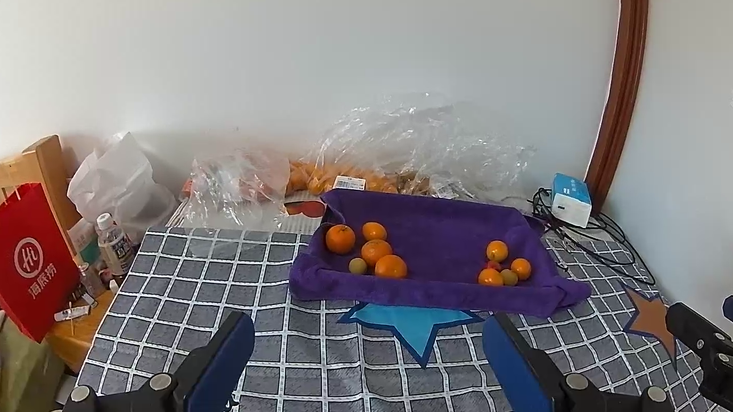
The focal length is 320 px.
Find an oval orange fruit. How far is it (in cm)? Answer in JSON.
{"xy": [389, 265], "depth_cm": 38.7}
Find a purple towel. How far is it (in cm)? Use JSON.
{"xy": [441, 237], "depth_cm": 49.2}
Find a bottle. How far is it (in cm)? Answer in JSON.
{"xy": [116, 246], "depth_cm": 43.0}
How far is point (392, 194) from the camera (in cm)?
53.1
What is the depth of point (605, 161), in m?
0.63
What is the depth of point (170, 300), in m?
0.34
